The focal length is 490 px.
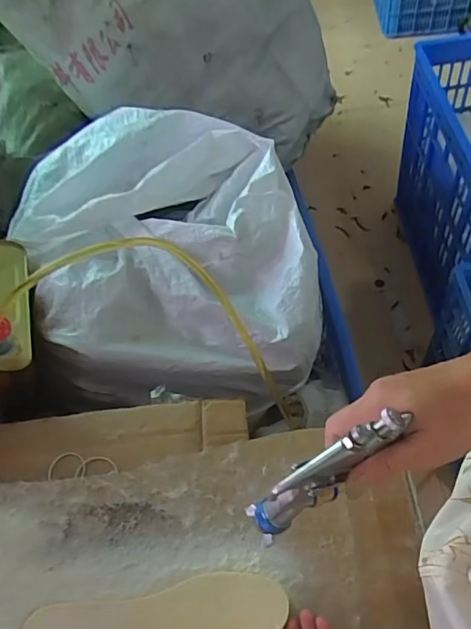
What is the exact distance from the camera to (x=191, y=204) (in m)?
0.817

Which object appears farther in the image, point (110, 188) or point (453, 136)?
point (453, 136)

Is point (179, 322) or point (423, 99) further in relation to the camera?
point (423, 99)

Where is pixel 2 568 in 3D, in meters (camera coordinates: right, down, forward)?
(-0.253, 0.277, 0.502)

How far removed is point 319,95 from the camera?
1.211m

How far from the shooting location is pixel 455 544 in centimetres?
34.8

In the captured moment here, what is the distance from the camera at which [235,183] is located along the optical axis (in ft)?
2.645

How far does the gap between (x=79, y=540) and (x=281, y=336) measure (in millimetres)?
372

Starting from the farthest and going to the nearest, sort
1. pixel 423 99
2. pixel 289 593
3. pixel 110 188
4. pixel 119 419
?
1. pixel 423 99
2. pixel 110 188
3. pixel 119 419
4. pixel 289 593

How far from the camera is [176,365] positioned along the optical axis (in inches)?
27.93

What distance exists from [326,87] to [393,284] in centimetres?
68.3

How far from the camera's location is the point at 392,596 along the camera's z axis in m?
0.456

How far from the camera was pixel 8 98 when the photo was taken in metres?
1.011

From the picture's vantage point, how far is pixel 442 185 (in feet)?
4.631

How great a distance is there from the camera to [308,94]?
46.07 inches

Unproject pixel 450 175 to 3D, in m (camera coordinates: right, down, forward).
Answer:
(0.571, -0.345, 1.347)

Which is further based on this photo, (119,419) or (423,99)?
(423,99)

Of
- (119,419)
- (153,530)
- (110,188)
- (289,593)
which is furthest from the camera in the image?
(110,188)

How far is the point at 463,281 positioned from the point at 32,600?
1061mm

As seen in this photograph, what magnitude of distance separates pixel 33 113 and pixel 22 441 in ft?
2.125

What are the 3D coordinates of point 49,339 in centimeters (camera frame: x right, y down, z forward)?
(-26.3, 4.6, 72.7)

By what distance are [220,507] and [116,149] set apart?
583mm

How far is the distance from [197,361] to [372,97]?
2028 mm
